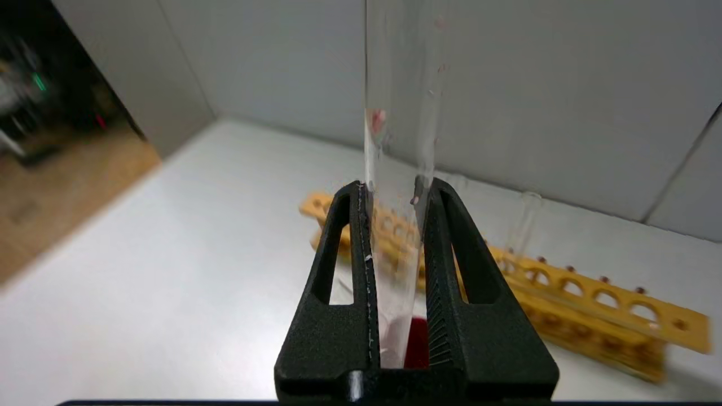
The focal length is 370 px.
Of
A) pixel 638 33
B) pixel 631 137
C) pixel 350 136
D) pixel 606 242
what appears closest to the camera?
pixel 638 33

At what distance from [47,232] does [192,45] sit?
163.0cm

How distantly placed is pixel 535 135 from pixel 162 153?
1063 mm

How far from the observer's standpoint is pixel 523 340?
0.262 feet

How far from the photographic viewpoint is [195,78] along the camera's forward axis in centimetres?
76.5

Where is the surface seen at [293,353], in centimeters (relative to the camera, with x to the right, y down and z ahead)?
(-1.5, 3.2, 8.0)

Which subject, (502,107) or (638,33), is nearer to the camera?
(638,33)

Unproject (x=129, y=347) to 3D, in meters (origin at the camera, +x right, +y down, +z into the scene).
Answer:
(-0.283, 0.168, 0.439)

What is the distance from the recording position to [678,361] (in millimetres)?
367

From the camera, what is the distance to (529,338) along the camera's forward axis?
0.264 feet

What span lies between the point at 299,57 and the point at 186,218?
0.316 m

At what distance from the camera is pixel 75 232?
1.724 meters

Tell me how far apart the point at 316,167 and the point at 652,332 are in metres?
0.507

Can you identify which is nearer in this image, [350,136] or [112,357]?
[112,357]

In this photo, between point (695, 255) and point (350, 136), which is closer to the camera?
point (695, 255)

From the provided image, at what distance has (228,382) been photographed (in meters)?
0.401

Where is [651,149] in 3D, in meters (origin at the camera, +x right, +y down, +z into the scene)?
(0.330, -0.066, 0.418)

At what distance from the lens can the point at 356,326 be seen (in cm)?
8.6

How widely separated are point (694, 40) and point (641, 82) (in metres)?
0.050

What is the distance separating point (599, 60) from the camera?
381 mm

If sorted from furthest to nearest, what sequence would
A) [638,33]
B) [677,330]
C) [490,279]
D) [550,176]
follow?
[550,176]
[638,33]
[677,330]
[490,279]

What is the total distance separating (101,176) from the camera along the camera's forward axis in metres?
2.013

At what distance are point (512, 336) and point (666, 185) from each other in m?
0.488
